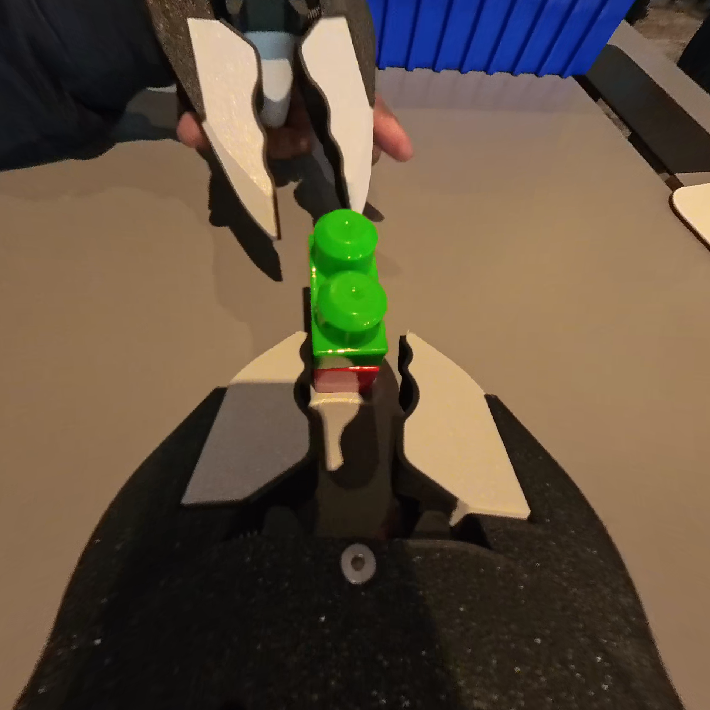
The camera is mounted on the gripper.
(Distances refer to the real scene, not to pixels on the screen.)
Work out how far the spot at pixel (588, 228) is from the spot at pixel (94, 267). ~37.5 cm.
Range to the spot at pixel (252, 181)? ~14.0 cm.
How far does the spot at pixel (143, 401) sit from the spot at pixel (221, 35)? ~17.9 cm.
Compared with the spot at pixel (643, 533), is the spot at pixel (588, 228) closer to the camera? No.
